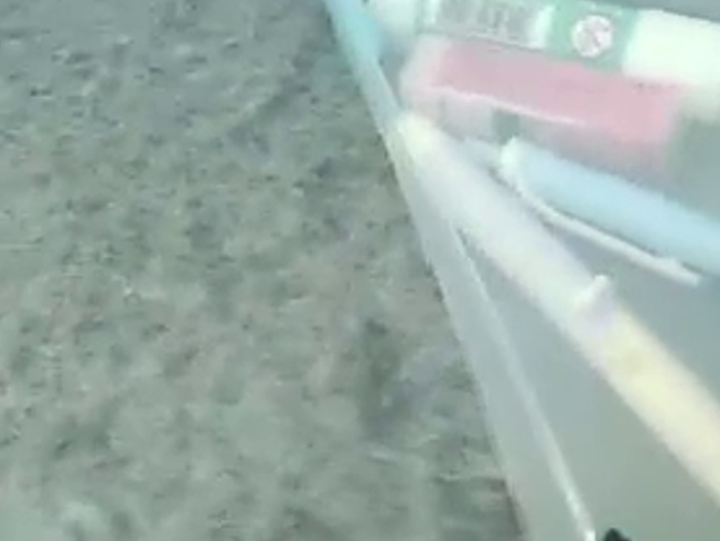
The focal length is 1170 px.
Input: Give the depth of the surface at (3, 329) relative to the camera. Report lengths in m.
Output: Somewhere near 0.236 meters.
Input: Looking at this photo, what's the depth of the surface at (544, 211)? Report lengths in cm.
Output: Roughly 22.9 centimeters.
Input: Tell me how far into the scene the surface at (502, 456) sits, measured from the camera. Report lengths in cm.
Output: 20.1 centimeters or so.
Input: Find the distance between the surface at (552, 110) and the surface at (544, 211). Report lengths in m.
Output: Estimated: 0.026 meters.
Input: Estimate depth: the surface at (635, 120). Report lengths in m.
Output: Roughly 0.238 meters from the viewpoint.
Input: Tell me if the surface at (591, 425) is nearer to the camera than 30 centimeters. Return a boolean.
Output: true
